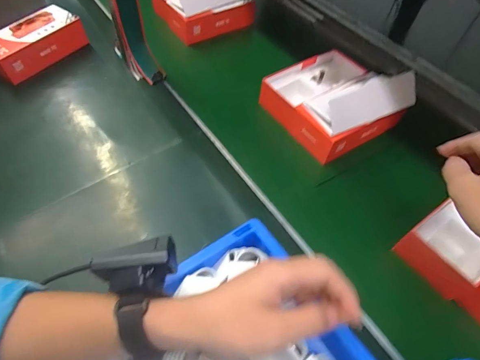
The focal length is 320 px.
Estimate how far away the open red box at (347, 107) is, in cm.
54.9
